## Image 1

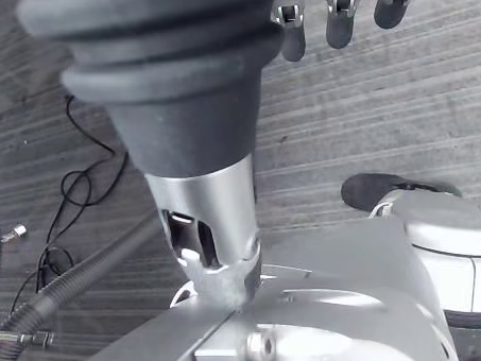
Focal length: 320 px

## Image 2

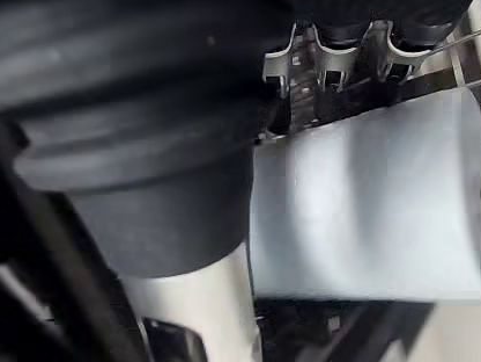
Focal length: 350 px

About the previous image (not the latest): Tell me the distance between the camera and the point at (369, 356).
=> approx. 3.6 inches
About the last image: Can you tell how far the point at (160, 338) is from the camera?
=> approx. 2.7 inches
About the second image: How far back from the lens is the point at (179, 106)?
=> approx. 2.2 inches
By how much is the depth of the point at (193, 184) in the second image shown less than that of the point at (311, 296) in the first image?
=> 2.3 inches
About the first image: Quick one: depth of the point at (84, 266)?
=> approx. 21.4 inches
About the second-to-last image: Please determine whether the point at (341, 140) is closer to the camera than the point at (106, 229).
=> yes
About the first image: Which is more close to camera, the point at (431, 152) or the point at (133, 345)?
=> the point at (133, 345)
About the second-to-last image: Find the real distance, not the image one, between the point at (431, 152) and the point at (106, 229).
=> approx. 32.3 inches
